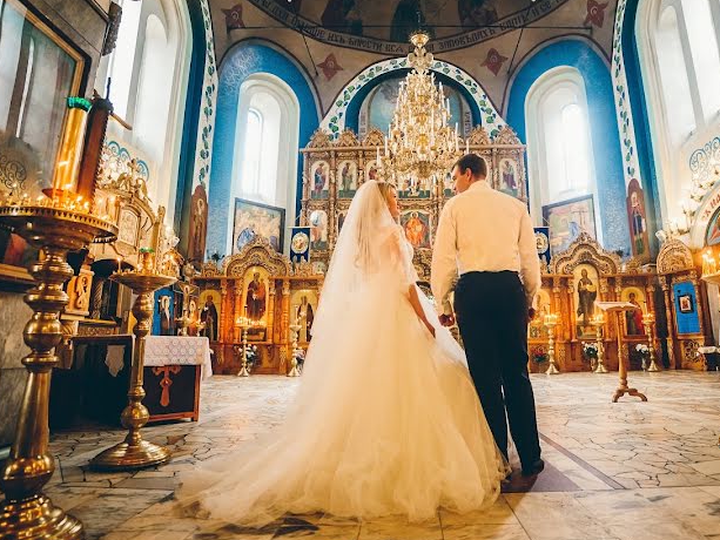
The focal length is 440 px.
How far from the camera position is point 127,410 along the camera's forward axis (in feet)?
9.54

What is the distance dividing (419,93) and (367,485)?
874 centimetres

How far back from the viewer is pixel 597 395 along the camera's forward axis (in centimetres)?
534

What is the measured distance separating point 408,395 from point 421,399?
0.24ft

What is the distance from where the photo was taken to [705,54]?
874 centimetres

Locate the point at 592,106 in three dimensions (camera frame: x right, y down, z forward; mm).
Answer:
(6638, -4653, 11861)

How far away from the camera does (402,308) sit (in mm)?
2341

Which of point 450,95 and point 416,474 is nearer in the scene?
point 416,474

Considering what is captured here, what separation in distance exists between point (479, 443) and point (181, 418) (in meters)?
3.13

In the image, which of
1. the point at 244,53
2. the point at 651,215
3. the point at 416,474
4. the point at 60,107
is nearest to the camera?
the point at 416,474

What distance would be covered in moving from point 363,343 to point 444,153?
7489 millimetres

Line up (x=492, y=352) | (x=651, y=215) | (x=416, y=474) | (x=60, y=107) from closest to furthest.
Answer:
(x=416, y=474) → (x=492, y=352) → (x=60, y=107) → (x=651, y=215)

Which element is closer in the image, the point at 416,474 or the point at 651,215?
the point at 416,474

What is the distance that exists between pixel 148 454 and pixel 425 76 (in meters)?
9.06

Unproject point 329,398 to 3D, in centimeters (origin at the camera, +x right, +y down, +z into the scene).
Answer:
(-13, 61, 211)

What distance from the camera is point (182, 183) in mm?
10677

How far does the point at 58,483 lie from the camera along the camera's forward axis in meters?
2.40

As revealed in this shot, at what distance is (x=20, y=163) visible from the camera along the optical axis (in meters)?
2.67

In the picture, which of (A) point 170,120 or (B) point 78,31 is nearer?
(B) point 78,31

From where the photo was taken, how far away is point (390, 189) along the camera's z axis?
8.69ft

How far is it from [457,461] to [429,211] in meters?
11.2

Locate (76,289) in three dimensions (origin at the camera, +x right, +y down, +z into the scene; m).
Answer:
(-2.53, 0.18, 4.24)

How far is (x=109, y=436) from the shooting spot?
3.68m
